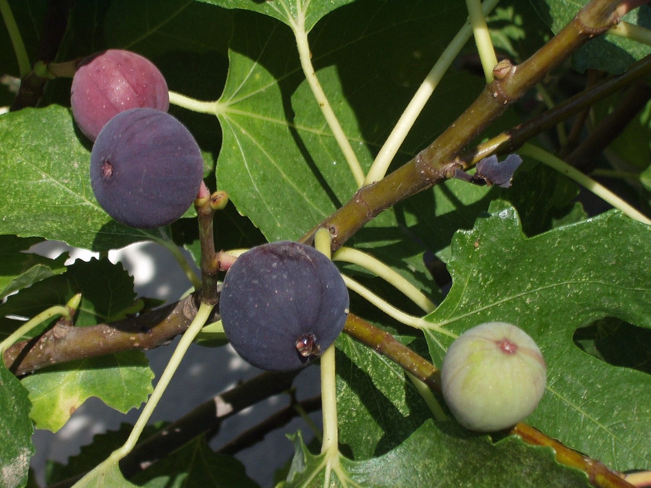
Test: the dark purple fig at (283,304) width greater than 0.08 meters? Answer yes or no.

no

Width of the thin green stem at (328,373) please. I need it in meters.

The thin green stem at (328,373) measures 0.004 meters across.

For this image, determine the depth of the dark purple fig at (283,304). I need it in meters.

The z-distance from the camera to the dark purple fig at (283,304) is 0.322 meters.

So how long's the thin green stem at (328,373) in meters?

The longest visible dimension of the thin green stem at (328,373) is 0.084 meters.

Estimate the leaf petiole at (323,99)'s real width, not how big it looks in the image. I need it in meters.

The leaf petiole at (323,99) measures 0.005 meters across.

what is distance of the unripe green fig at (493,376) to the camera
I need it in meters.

The camera depth at the unripe green fig at (493,376) is 0.317 meters.

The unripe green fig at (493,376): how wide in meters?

The true width of the unripe green fig at (493,376) is 0.037 meters.

